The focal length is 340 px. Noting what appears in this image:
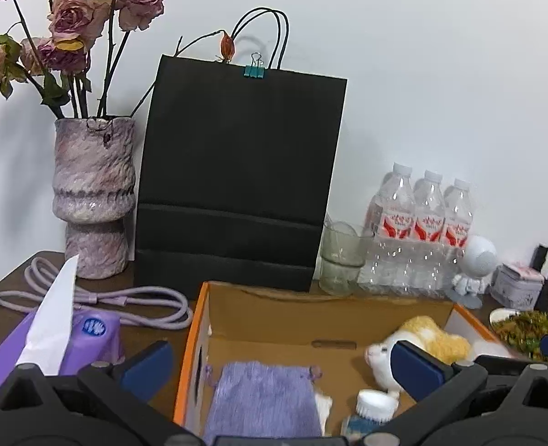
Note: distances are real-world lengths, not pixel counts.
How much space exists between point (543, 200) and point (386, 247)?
0.437 meters

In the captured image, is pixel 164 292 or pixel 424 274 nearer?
pixel 164 292

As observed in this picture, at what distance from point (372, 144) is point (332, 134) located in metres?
0.152

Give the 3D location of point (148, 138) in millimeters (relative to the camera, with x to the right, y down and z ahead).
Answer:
(-162, -111, 414)

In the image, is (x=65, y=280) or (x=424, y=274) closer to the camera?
(x=65, y=280)

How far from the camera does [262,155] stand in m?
0.440

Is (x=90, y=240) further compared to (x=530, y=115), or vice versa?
(x=530, y=115)

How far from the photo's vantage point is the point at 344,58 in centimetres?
50.9

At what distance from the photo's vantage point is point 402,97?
0.531m

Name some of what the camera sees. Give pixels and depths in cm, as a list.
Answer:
- white cap (372, 408): 26.8 cm
- black paper bag (239, 173): 44.2 cm
- purple tissue pack (52, 350): 18.8 cm
- open cardboard box (330, 319): 39.1 cm
- purple cloth pouch (261, 405): 25.7 cm

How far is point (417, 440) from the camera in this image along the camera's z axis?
0.054 metres

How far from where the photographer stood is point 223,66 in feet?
1.372

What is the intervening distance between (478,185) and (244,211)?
1.513 feet

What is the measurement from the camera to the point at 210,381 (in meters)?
0.307

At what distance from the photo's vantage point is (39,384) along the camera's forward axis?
68 mm

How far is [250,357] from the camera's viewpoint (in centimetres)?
35.7

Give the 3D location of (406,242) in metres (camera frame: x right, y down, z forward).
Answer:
(0.223, 0.029, 0.547)
